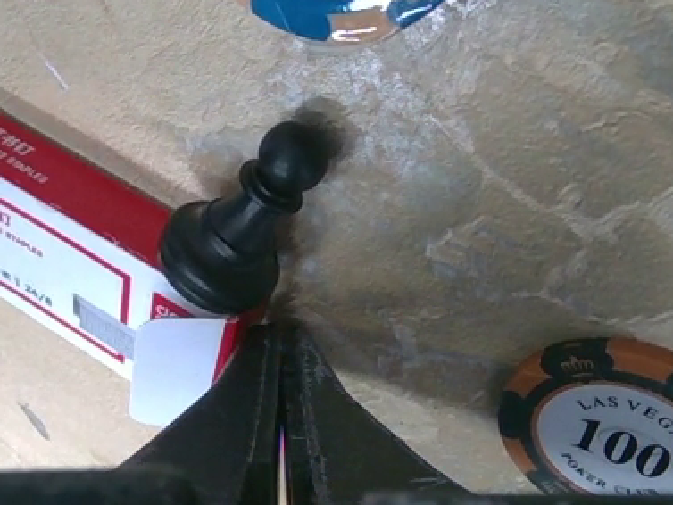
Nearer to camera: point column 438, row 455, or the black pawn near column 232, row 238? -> the black pawn near column 232, row 238
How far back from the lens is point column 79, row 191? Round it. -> roughly 6 inches
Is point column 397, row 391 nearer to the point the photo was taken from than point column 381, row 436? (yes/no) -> no
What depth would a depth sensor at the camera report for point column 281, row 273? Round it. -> roughly 6 inches
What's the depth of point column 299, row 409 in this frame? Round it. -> roughly 4 inches
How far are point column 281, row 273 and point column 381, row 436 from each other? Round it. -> roughly 2 inches
